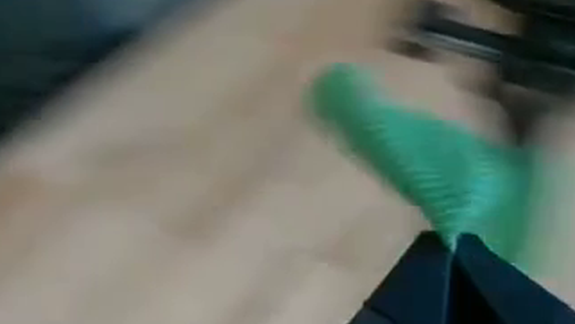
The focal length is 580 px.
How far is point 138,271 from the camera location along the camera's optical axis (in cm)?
44.8

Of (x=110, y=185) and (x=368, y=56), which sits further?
(x=368, y=56)

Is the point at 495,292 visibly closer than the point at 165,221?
Yes

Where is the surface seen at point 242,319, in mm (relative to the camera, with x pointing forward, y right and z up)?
(433, -30, -114)

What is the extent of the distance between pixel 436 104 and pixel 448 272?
498 millimetres

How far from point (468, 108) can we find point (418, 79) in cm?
5.9

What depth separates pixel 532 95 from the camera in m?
0.328

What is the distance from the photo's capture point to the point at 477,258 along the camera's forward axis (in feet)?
0.291

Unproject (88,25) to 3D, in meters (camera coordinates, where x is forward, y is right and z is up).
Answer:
(0.567, -0.176, 0.124)

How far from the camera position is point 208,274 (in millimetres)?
450

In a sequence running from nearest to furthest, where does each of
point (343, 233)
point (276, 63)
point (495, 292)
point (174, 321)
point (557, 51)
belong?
point (495, 292)
point (557, 51)
point (174, 321)
point (343, 233)
point (276, 63)

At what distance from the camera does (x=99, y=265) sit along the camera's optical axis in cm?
44.9

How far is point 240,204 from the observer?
1.590 feet

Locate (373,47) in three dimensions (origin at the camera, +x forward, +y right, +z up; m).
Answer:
(0.597, 0.091, 0.120)

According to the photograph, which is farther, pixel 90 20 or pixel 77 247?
pixel 90 20

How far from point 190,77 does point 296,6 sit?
0.147 meters

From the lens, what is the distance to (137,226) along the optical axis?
467 millimetres

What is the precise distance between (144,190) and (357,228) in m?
0.172

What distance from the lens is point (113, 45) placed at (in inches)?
22.20

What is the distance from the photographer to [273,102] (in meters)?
0.545

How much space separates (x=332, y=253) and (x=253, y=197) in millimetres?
80

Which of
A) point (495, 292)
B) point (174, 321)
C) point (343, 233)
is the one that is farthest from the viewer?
point (343, 233)

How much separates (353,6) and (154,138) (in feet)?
0.862
